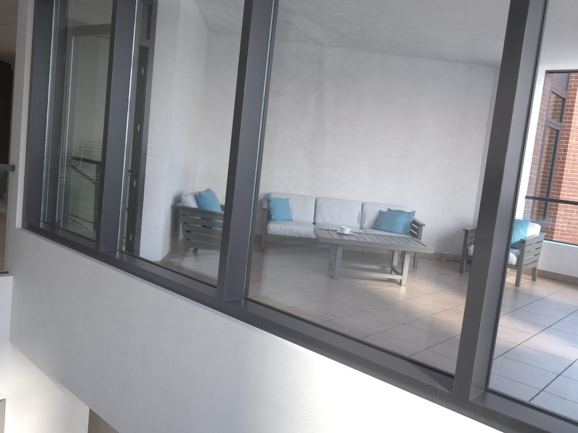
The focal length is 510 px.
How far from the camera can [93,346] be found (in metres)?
3.27

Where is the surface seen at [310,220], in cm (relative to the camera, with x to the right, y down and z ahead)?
(10, 2, 228)

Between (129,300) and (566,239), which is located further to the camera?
(129,300)

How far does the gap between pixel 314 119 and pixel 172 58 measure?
46.2 inches

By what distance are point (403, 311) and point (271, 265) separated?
72 cm

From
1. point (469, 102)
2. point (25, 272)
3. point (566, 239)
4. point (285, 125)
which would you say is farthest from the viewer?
point (25, 272)

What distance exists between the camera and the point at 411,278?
1.95 m

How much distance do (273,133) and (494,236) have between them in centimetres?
118

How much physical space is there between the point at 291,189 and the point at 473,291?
986mm

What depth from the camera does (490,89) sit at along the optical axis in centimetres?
174

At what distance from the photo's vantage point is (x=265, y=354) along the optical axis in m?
2.23

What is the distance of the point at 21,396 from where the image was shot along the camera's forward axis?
4.37 m

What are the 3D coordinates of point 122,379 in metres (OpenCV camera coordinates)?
(-0.99, 0.97, 3.04)

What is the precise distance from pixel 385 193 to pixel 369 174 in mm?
107

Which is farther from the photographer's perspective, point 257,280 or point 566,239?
point 257,280

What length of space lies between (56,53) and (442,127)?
335cm

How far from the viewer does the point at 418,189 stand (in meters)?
1.93

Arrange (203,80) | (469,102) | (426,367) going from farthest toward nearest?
(203,80) > (426,367) > (469,102)

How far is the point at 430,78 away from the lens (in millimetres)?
1894

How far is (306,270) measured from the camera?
2298 millimetres

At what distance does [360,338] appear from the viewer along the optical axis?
210 centimetres

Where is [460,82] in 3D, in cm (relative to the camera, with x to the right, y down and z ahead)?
(61, -48, 182)

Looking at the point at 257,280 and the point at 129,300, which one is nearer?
the point at 257,280
